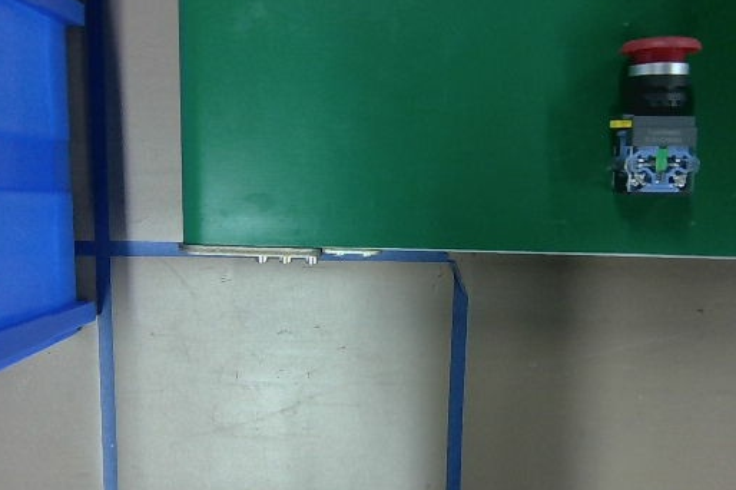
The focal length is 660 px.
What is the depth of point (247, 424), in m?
0.46
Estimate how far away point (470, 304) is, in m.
0.45
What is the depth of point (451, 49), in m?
0.36
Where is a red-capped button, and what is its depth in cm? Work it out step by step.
Position in the image: (656, 49)
Endpoints: (622, 52), (700, 47)
Span in pixels = sqrt((700 - 622)^2 + (52 - 47)^2) = 78 px
Actual span ≈ 3.8 cm
Distance = focal length * actual span / span in pixels = 660 * 3.8 / 78 = 32.2 cm
